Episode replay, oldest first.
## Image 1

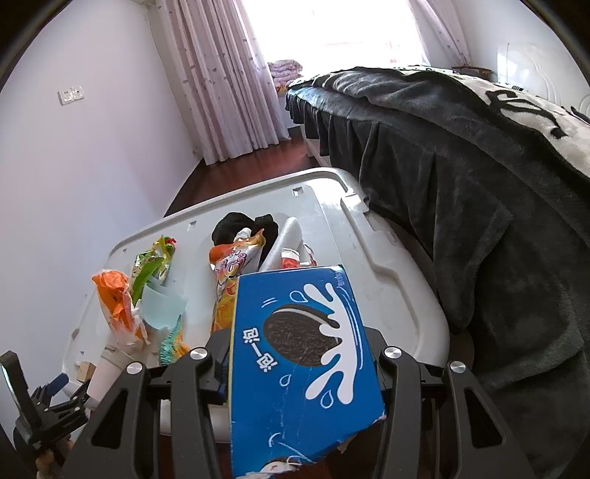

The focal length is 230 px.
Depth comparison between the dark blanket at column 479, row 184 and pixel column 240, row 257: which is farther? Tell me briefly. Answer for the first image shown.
I'd go with pixel column 240, row 257.
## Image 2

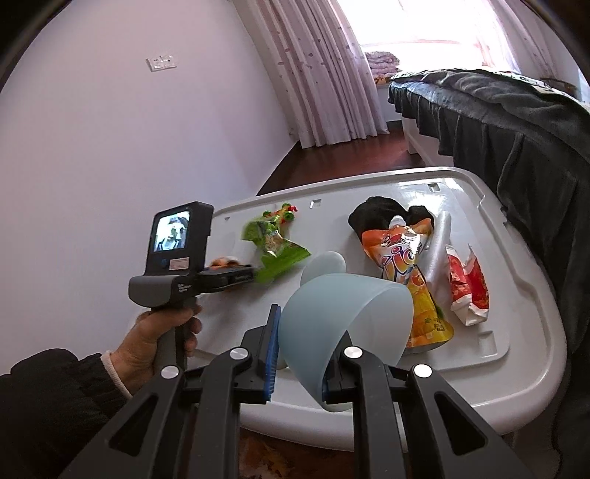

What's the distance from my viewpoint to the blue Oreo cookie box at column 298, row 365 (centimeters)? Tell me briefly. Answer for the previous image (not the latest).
It's about 6.9 centimeters away.
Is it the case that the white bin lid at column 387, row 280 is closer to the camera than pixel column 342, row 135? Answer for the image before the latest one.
Yes
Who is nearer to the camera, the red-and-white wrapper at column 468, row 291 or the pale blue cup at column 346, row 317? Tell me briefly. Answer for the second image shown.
It looks like the pale blue cup is nearer.
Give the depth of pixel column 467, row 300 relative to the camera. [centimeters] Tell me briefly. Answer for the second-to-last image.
Roughly 17.0 centimeters.
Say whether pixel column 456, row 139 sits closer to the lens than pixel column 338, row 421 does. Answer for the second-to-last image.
No
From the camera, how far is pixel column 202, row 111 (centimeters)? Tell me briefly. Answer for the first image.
Around 154.6 centimeters.
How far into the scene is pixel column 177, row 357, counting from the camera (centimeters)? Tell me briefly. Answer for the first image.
The depth is 17.6 centimeters.
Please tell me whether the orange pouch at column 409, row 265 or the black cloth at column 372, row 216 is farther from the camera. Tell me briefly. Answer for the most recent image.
I'd go with the black cloth.
